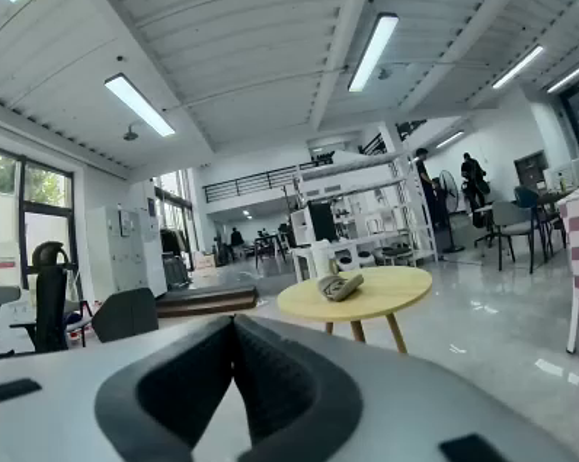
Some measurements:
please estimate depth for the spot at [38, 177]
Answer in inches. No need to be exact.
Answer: From the lens, the spot at [38, 177] is about 69 inches away.
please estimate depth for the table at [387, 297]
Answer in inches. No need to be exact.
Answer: From the lens, the table at [387, 297] is about 27 inches away.
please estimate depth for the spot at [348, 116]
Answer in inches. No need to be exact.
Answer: From the lens, the spot at [348, 116] is about 154 inches away.
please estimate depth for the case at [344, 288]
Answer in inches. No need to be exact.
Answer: From the lens, the case at [344, 288] is about 29 inches away.
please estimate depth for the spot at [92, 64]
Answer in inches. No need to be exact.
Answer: From the lens, the spot at [92, 64] is about 45 inches away.
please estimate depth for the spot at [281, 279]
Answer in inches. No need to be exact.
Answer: From the lens, the spot at [281, 279] is about 153 inches away.
